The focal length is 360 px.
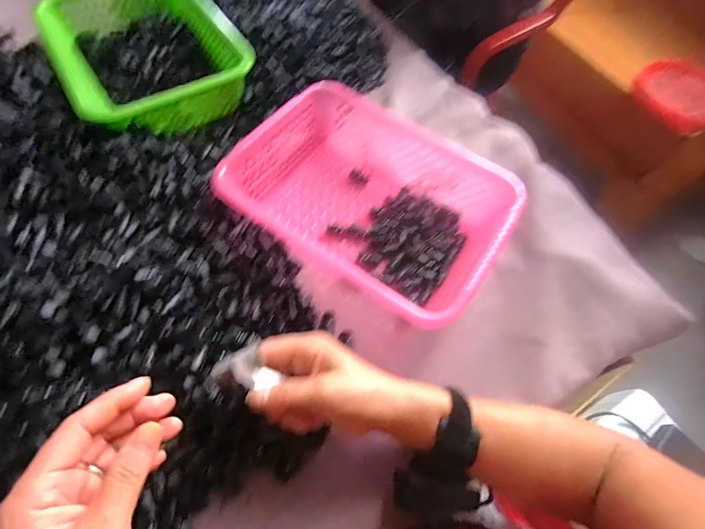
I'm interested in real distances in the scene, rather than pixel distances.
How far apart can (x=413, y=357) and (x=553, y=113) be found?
115.4 cm

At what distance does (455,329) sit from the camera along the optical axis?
16.12 inches

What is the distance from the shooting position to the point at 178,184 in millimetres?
428

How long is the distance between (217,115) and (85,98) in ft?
0.513

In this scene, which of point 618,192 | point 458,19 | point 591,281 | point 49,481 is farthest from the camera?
point 618,192

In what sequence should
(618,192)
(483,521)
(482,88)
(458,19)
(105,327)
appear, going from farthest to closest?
(618,192), (482,88), (458,19), (483,521), (105,327)

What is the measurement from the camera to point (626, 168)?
3.491 feet

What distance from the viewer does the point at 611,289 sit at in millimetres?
429

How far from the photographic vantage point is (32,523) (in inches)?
7.17

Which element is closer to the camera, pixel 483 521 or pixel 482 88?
pixel 483 521

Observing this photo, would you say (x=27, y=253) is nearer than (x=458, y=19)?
Yes

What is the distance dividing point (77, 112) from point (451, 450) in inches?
21.78

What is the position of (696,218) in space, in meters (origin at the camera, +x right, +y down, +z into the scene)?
(1.052, -0.142, 1.103)

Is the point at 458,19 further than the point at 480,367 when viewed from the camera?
Yes

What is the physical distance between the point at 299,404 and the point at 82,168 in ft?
1.265

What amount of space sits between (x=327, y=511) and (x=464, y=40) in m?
0.909

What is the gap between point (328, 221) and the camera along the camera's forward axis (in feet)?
1.543

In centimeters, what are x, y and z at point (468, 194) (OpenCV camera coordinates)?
(14.7, -8.9, 45.9)

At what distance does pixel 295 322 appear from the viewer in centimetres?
38.7

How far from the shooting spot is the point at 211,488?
0.324 m

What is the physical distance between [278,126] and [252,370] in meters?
0.302

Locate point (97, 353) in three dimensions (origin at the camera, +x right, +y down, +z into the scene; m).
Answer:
(-0.234, 0.081, 0.330)

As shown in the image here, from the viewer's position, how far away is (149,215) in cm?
40.4
